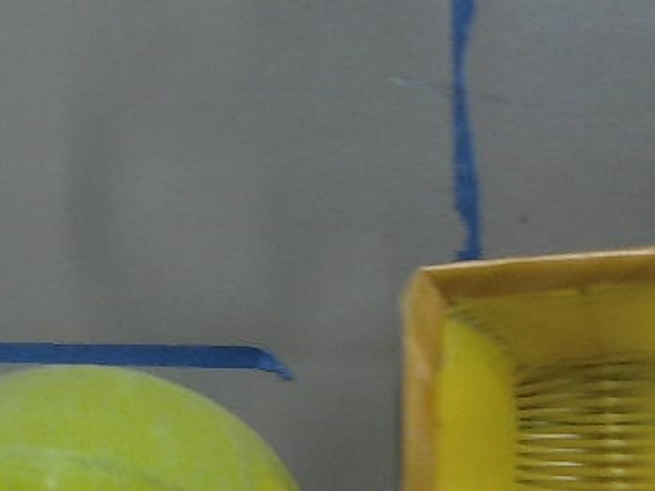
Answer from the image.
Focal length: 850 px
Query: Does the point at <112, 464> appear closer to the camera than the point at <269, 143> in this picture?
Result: Yes.
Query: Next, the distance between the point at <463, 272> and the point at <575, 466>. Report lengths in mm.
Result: Close to 97 mm.
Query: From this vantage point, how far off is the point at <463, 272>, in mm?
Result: That's 289 mm.
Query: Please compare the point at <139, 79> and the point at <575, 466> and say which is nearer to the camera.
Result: The point at <575, 466> sits closer.
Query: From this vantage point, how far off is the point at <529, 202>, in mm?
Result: 353 mm.
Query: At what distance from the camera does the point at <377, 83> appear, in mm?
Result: Somewhere near 370 mm.
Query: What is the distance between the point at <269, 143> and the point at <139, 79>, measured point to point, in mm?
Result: Around 73 mm.
